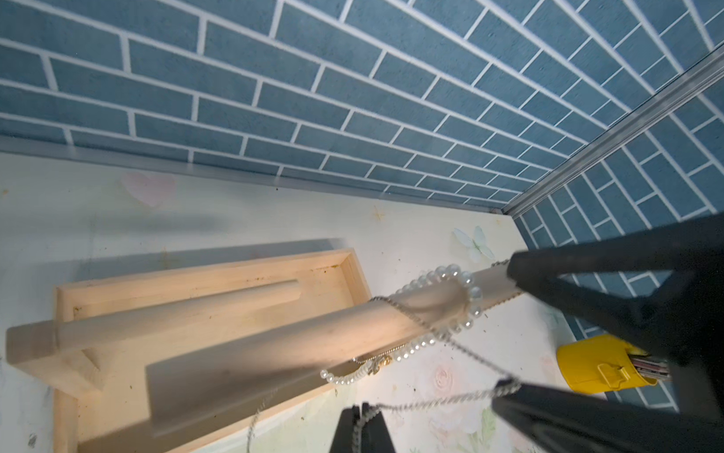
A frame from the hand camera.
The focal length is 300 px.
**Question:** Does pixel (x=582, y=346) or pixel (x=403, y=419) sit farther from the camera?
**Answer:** Pixel (x=582, y=346).

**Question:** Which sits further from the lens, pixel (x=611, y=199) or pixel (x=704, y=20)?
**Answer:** Pixel (x=611, y=199).

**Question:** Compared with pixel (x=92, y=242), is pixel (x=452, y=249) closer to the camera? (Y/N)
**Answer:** N.

